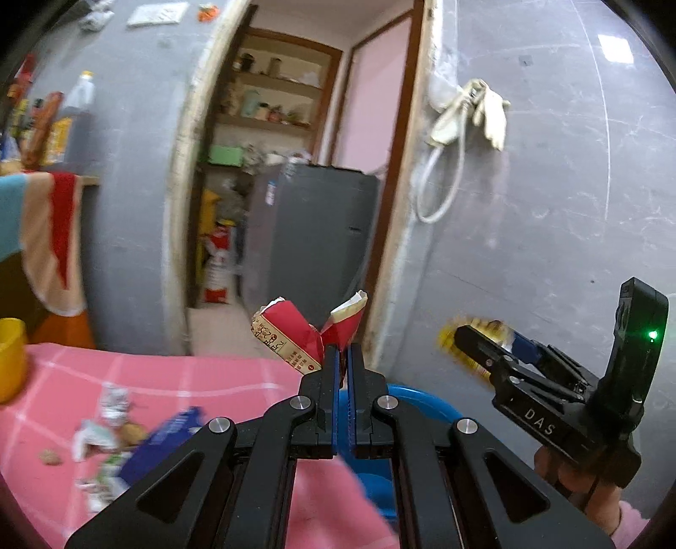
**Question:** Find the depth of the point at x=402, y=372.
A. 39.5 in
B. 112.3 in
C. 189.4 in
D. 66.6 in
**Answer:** A

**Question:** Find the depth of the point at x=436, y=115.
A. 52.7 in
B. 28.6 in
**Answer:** B

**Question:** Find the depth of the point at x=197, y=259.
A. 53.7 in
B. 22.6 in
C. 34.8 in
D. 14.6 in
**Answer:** A

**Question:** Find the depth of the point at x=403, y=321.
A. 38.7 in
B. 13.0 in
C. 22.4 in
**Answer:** A

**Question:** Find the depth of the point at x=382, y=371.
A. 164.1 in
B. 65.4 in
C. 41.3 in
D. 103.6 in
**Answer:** C

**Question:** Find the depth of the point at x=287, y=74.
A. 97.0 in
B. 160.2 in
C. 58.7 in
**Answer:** C

